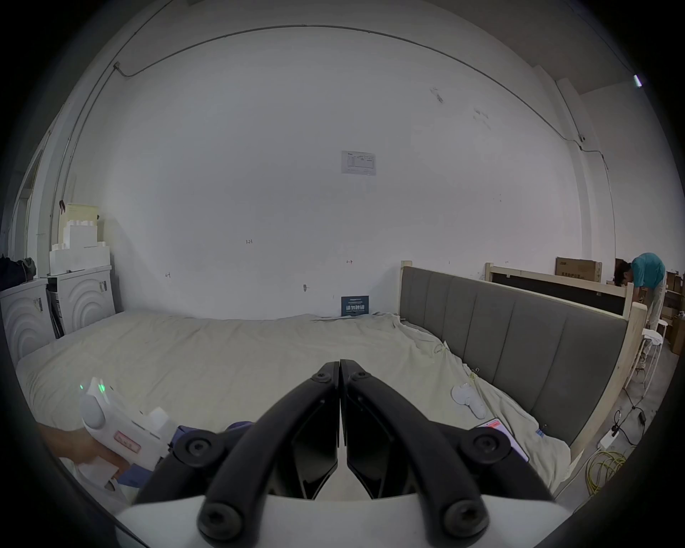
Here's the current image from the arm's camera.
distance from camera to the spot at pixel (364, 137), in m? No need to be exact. 1.1 m from the camera.
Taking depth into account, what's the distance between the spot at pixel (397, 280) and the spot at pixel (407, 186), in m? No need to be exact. About 0.6 m, straight-line.
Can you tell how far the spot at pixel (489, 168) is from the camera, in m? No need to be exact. 1.3 m from the camera.
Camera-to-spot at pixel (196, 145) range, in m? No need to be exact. It's about 1.0 m away.
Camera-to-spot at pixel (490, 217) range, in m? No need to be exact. It's roughly 1.4 m from the lens.
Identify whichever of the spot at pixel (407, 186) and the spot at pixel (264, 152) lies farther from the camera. The spot at pixel (407, 186) lies farther out.
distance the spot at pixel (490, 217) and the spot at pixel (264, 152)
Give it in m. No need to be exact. Around 1.8 m.
